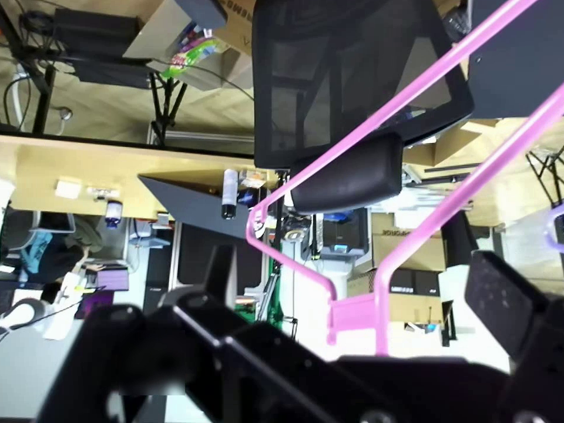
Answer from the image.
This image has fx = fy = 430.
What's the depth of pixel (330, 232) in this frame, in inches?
About 163.8 in.
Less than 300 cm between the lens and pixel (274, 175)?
Yes.
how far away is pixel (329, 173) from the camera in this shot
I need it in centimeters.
About 94.8 cm.
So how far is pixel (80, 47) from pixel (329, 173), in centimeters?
About 162.1 cm.
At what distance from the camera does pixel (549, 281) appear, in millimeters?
About 4352 mm.
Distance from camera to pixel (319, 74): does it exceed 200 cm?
No.
